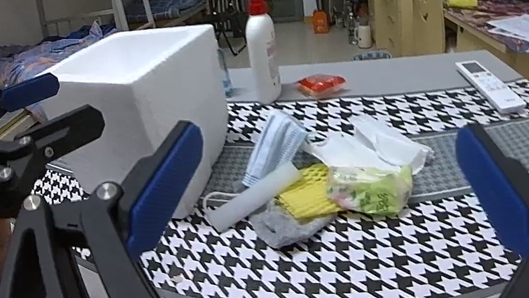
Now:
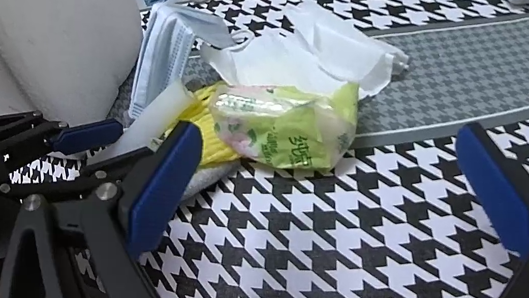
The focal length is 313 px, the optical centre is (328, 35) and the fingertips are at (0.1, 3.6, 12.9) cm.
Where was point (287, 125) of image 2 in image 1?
[379, 186]
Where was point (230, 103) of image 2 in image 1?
[341, 176]
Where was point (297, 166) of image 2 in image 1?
[378, 212]
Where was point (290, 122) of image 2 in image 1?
[381, 184]
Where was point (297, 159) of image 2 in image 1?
[380, 207]
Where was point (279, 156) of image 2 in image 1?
[370, 206]
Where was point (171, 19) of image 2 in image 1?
[286, 121]
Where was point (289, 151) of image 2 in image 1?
[377, 202]
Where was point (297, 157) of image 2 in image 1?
[380, 206]
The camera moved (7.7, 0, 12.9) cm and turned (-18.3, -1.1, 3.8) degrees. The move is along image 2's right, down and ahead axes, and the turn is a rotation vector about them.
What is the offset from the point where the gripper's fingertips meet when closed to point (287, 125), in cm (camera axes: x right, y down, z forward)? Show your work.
Same point in image 1: (379, 186)
Lens distortion: too large to triangulate
Depth ≈ 15.5 cm
Right of the camera ≈ -2.1 cm
Down from the camera ≈ 4.6 cm
From the fingertips = (right, down, depth) − fingertips = (-2.1, 4.6, 15.5) − (0.1, 3.6, 12.9) = (-2.2, 1.0, 2.6) cm
Between the fingers? no
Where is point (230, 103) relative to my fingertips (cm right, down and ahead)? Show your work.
Same point in image 1: (341, 176)
Lens distortion: small
Without the rotation = (341, 176) rotated by (18.3, 1.1, -3.8) degrees = (351, 67)
Shift in x = 351 − 230 = 121 px
Pixels from centre = 351 − 328 = 23 px
Depth = (focal length × move right − pixels from centre × move ahead) ÷ shift = (313 × 7.7 − 23 × 12.9) ÷ 121 = (2410.1 − 296.7) ÷ 121 = 2113.4 ÷ 121 = 17.5 cm
Right of the camera ≈ -5.8 cm
Down from the camera ≈ 4.0 cm
From the fingertips = (right, down, depth) − fingertips = (-5.8, 4.0, 17.5) − (0.1, 3.6, 12.9) = (-5.9, 0.4, 4.6) cm
Between the fingers? no
